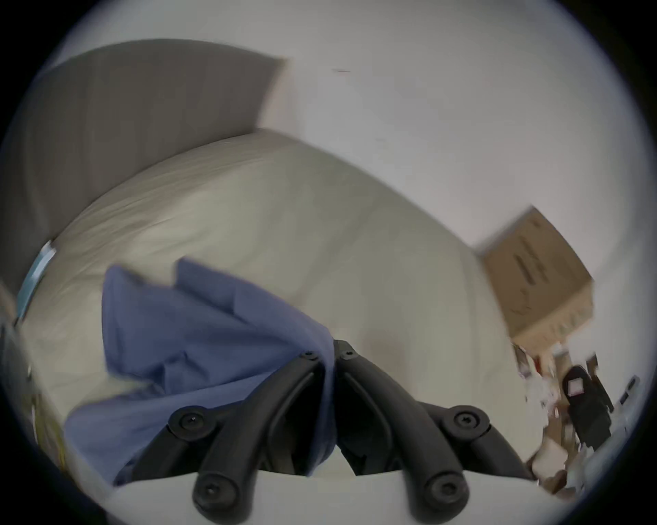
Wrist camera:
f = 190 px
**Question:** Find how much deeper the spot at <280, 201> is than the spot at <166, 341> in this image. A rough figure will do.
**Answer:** 0.29 m

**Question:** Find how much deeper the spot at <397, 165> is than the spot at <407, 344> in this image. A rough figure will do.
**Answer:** 0.46 m

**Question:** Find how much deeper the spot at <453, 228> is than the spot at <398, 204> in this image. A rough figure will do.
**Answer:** 0.13 m

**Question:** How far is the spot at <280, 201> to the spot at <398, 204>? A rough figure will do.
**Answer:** 0.58 m

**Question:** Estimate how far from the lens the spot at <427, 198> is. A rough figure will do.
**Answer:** 0.88 m

